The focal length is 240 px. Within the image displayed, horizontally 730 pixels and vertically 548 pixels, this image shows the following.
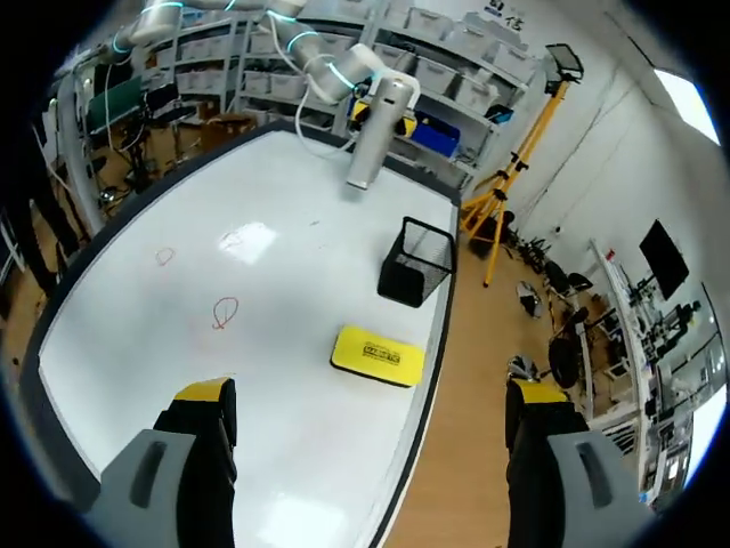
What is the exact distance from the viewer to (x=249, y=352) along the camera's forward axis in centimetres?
24.9

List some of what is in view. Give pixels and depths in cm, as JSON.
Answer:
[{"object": "eraser", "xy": [376, 356], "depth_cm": 26.9}]

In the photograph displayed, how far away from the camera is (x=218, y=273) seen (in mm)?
291

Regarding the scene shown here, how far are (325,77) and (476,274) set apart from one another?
1671mm

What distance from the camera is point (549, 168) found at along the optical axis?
1.704 metres

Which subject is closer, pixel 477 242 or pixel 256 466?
pixel 256 466

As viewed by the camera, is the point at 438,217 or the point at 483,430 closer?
the point at 438,217

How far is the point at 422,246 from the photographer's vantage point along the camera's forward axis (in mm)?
352

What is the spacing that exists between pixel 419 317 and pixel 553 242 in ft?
9.213

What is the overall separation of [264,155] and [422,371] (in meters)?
0.571

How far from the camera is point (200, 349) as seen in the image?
22.6 cm

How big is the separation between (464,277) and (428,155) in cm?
115.7

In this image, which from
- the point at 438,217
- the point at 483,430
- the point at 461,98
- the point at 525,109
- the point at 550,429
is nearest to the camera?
the point at 550,429

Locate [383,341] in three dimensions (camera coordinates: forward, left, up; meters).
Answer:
(0.282, -0.015, -0.075)

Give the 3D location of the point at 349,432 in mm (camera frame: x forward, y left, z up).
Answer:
(231, 24, -171)

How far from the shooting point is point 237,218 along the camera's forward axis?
1.172 ft

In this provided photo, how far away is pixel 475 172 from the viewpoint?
1.627 meters

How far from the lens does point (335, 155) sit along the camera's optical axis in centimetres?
57.8
